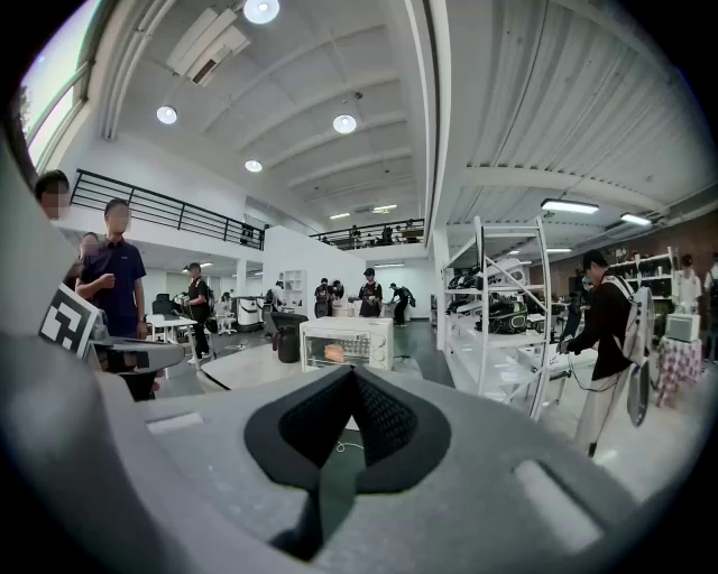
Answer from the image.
**Are the camera and the spot at pixel (336, 272) separated by more than 12 ft? Write 1 for yes and 0 for no.**
1

**From where this photo was taken, how far away is the spot at pixel (258, 151)?**
Approx. 14.9 ft

**how far between the spot at pixel (346, 142) and the spot at pixel (258, 151)**
Approx. 10.1 ft

**Let me know the depth of the spot at pixel (291, 302).**
Approx. 16.9 ft

